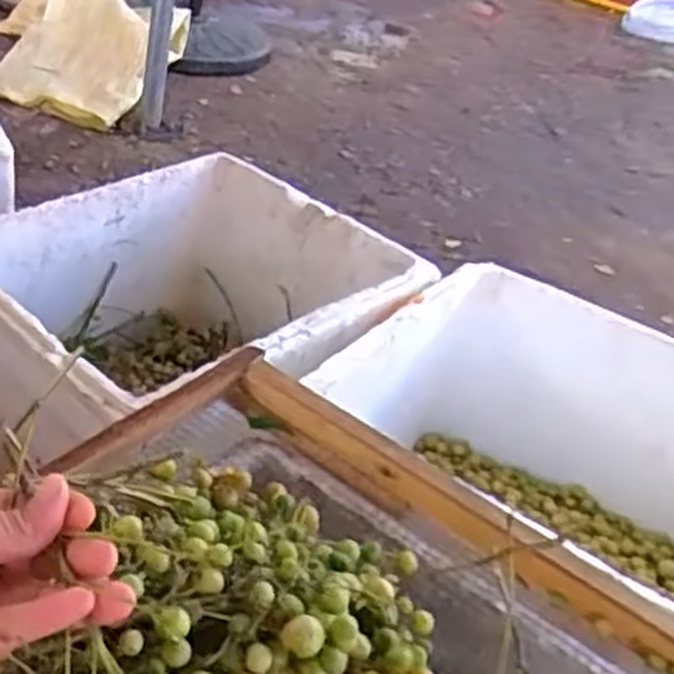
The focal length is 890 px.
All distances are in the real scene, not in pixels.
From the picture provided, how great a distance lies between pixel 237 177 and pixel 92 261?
223mm

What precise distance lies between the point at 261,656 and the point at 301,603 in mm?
35

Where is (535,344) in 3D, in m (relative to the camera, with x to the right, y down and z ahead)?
(0.212, 0.006, 1.068)

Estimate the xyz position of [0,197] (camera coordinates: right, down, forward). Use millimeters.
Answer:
(-434, -181, 1080)

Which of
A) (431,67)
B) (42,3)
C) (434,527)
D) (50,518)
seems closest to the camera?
(50,518)

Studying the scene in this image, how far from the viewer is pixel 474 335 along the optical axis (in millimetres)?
1086

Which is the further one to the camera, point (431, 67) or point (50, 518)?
point (431, 67)

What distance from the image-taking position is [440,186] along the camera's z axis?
1839 mm

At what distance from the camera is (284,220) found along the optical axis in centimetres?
114.1

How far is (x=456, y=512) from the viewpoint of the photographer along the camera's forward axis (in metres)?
0.702

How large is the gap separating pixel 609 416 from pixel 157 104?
1100 mm

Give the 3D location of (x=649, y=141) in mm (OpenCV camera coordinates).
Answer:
(657, -432, 2106)

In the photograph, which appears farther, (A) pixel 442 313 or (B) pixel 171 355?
(B) pixel 171 355

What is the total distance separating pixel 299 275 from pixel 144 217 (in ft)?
0.709

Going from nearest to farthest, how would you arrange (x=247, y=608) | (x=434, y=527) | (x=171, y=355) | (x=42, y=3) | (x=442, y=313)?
(x=247, y=608)
(x=434, y=527)
(x=442, y=313)
(x=171, y=355)
(x=42, y=3)

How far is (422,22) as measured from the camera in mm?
2600

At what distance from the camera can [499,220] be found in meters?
1.752

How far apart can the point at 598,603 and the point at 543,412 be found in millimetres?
438

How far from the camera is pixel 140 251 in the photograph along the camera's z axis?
1.134 m

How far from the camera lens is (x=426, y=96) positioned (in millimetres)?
2226

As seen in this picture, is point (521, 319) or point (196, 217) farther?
point (196, 217)

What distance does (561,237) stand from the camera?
5.631ft

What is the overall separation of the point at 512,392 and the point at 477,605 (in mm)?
458
